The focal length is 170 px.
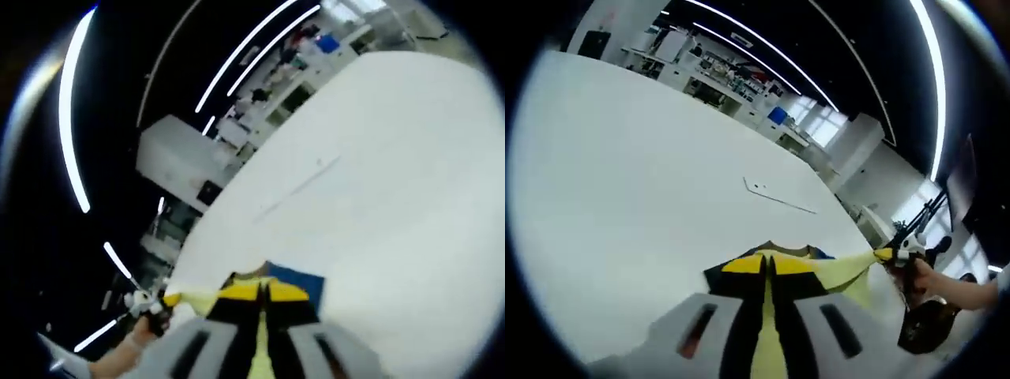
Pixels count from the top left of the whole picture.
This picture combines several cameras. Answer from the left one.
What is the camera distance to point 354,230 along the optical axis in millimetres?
183

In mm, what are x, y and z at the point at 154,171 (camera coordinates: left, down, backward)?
(2074, -626, -2729)

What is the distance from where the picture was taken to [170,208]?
508.5 cm

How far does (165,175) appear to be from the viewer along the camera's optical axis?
274.4 centimetres

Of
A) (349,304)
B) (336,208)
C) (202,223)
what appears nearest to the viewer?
(349,304)

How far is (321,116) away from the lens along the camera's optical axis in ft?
1.510

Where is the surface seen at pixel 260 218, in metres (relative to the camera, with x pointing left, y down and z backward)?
(-0.002, 0.039, -0.435)

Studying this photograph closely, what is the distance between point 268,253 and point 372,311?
228 mm

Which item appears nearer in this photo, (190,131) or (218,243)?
(218,243)

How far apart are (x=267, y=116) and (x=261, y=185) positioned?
6.422 feet

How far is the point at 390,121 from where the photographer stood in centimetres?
19.7

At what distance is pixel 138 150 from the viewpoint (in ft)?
8.062

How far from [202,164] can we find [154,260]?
449.1cm

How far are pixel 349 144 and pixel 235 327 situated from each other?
0.331m

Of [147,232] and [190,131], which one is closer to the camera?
[190,131]

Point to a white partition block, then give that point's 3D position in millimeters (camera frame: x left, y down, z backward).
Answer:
(177,162), at (1422, -716, -2555)

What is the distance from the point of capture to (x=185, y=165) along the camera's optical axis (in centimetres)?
258.6

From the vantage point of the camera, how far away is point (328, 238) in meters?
0.213
